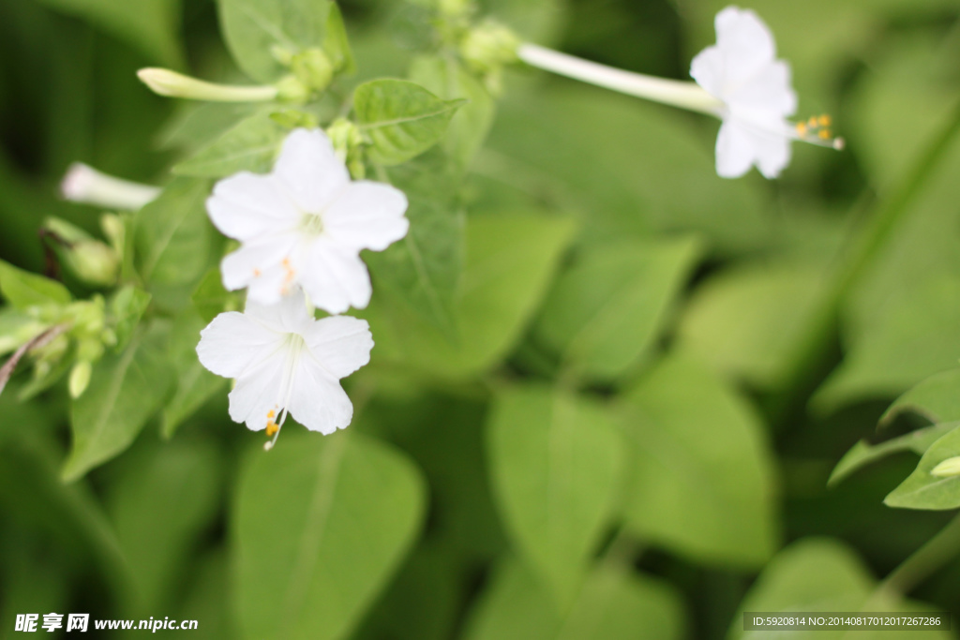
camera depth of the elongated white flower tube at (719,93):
141 mm
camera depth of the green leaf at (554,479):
167 mm
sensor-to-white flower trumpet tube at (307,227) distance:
122 mm
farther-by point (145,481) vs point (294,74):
63 mm
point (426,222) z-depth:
130 mm
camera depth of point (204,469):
202 mm
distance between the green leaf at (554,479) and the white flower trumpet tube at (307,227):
73 mm
